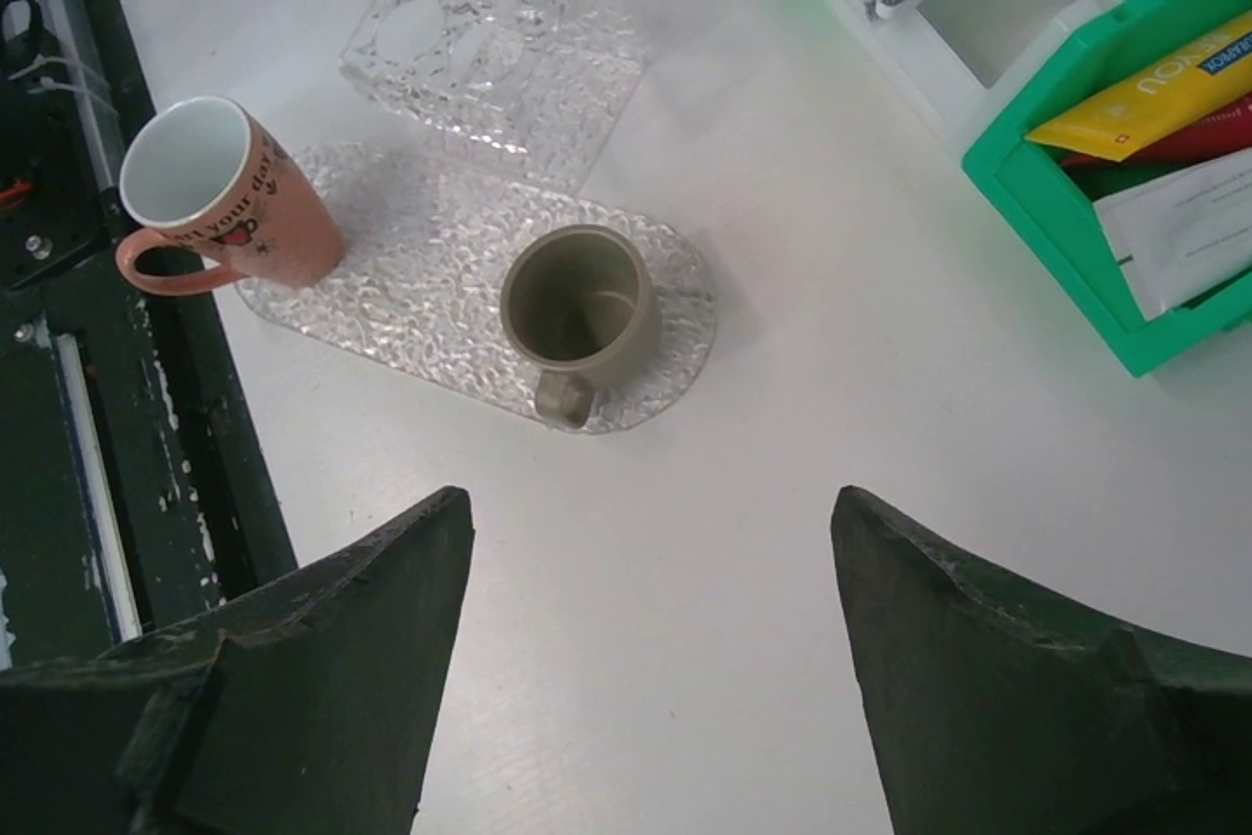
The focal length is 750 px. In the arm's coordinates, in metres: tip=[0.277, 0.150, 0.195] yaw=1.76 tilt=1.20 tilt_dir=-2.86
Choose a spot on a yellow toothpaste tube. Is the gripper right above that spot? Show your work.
Yellow toothpaste tube: pixel (1240, 56)
Going straight down, the gripper lands at: (752, 578)
Offset right in the image ≈ 0.201 m
Offset up in the image ≈ 0.191 m
Image right, in the arm's axes = (cos(yaw), sin(yaw)) = (cos(1.76), sin(1.76)) = (-0.188, 0.982)
Image up, in the arm's axes = (-sin(yaw), cos(yaw)) = (-0.982, -0.188)
Move = offset right · image right + offset up · image up = 0.201 · (-0.188, 0.982) + 0.191 · (-0.982, -0.188) = (-0.225, 0.161) m
Target = tip + move = (0.277, 0.150) + (-0.225, 0.161) = (0.052, 0.311) m
Length of the move = √((-0.225)² + 0.161²) = 0.277 m
Lined up (within 0.02 m)? 0.277 ≥ 0.02, so no
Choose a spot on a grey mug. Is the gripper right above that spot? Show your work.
Grey mug: pixel (579, 305)
Going straight down, the gripper lands at: (752, 578)
Offset right in the image ≈ -0.077 m
Offset up in the image ≈ 0.130 m
Image right, in the arm's axes = (cos(yaw), sin(yaw)) = (cos(1.76), sin(1.76)) = (-0.188, 0.982)
Image up, in the arm's axes = (-sin(yaw), cos(yaw)) = (-0.982, -0.188)
Move = offset right · image right + offset up · image up = -0.077 · (-0.188, 0.982) + 0.130 · (-0.982, -0.188) = (-0.113, -0.100) m
Target = tip + move = (0.277, 0.150) + (-0.113, -0.100) = (0.164, 0.050) m
Length of the move = √((-0.113)² + (-0.100)²) = 0.151 m
Lined up (within 0.02 m)? 0.151 ≥ 0.02, so no
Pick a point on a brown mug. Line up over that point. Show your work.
Brown mug: pixel (221, 199)
Going straight down, the gripper lands at: (752, 578)
Offset right in the image ≈ -0.216 m
Offset up in the image ≈ 0.157 m
Image right, in the arm's axes = (cos(yaw), sin(yaw)) = (cos(1.76), sin(1.76)) = (-0.188, 0.982)
Image up, in the arm's axes = (-sin(yaw), cos(yaw)) = (-0.982, -0.188)
Move = offset right · image right + offset up · image up = -0.216 · (-0.188, 0.982) + 0.157 · (-0.982, -0.188) = (-0.114, -0.242) m
Target = tip + move = (0.277, 0.150) + (-0.114, -0.242) = (0.163, -0.092) m
Length of the move = √((-0.114)² + (-0.242)²) = 0.268 m
Lined up before the move (within 0.02 m)? 0.268 ≥ 0.02, so no
